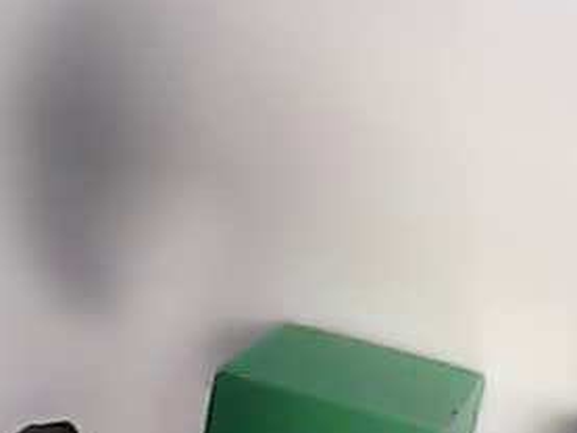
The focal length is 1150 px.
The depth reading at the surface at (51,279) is 121 mm.
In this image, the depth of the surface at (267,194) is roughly 113 mm.
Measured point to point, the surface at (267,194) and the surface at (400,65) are 20 mm apart.
